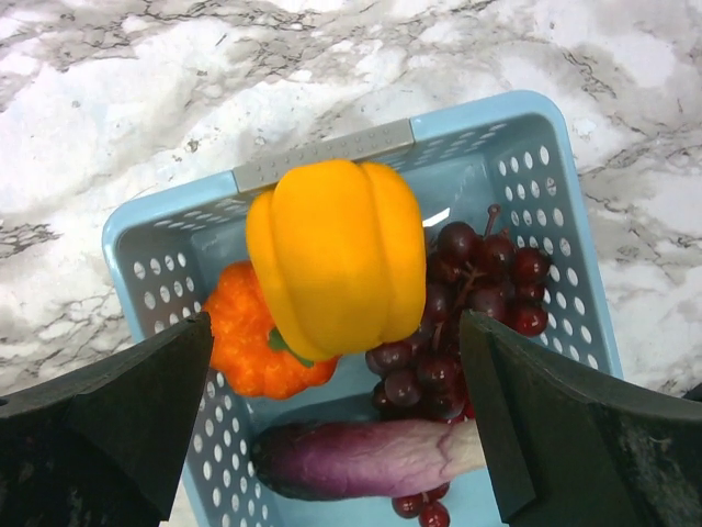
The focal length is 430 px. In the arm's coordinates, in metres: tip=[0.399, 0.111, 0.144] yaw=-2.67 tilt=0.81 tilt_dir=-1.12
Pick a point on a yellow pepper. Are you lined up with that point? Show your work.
Yellow pepper: at (335, 235)
Spot straight below the gripper: (339, 313)
Error right in the picture ≈ -0.001 m
Error up in the picture ≈ 0.031 m
Picture right, in the arm's axes = (cos(yaw), sin(yaw)) = (cos(-2.67), sin(-2.67)) = (-0.891, -0.454)
Picture up, in the arm's axes = (-sin(yaw), cos(yaw)) = (0.454, -0.891)
Move = error right · picture right + error up · picture up = -0.001 · (-0.891, -0.454) + 0.031 · (0.454, -0.891) = (0.015, -0.027) m
Goal = tip + move = (0.399, 0.111) + (0.015, -0.027) = (0.414, 0.084) m
Distance to move = √(0.015² + (-0.027)²) = 0.031 m
Lined up (within 0.02 m)? 0.031 ≥ 0.02, so no
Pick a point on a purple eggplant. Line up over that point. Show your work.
Purple eggplant: at (310, 461)
Spot straight below the gripper: (339, 313)
Error right in the picture ≈ -0.019 m
Error up in the picture ≈ -0.087 m
Picture right, in the arm's axes = (cos(yaw), sin(yaw)) = (cos(-2.67), sin(-2.67)) = (-0.891, -0.454)
Picture up, in the arm's axes = (-sin(yaw), cos(yaw)) = (0.454, -0.891)
Move = error right · picture right + error up · picture up = -0.019 · (-0.891, -0.454) + (-0.087) · (0.454, -0.891) = (-0.023, 0.086) m
Goal = tip + move = (0.399, 0.111) + (-0.023, 0.086) = (0.376, 0.197) m
Distance to move = √((-0.023)² + 0.086²) = 0.089 m
Lined up already (within 0.02 m)? 0.089 ≥ 0.02, so no
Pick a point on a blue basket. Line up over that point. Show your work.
Blue basket: at (520, 176)
Spot straight below the gripper: (339, 313)
Error right in the picture ≈ 0.095 m
Error up in the picture ≈ 0.061 m
Picture right, in the arm's axes = (cos(yaw), sin(yaw)) = (cos(-2.67), sin(-2.67)) = (-0.891, -0.454)
Picture up, in the arm's axes = (-sin(yaw), cos(yaw)) = (0.454, -0.891)
Move = error right · picture right + error up · picture up = 0.095 · (-0.891, -0.454) + 0.061 · (0.454, -0.891) = (-0.057, -0.097) m
Goal = tip + move = (0.399, 0.111) + (-0.057, -0.097) = (0.342, 0.014) m
Distance to move = √((-0.057)² + (-0.097)²) = 0.113 m
Lined up already (within 0.02 m)? 0.113 ≥ 0.02, so no
